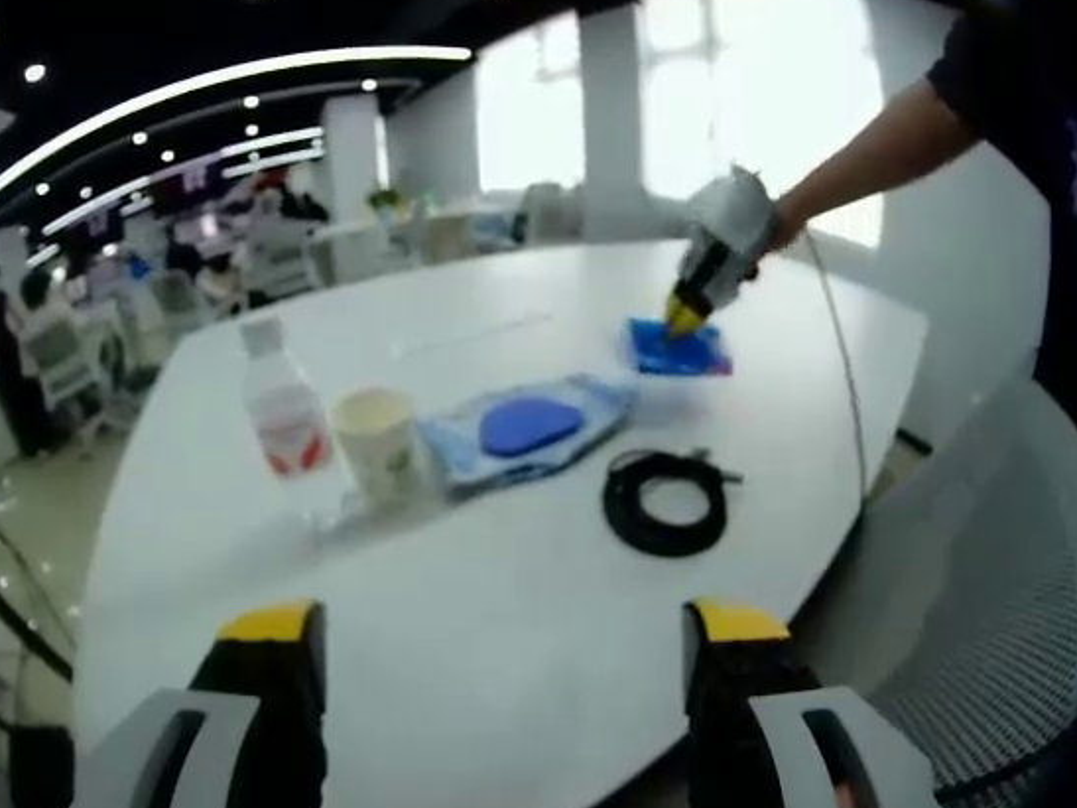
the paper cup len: 94 millimetres
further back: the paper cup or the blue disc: the blue disc
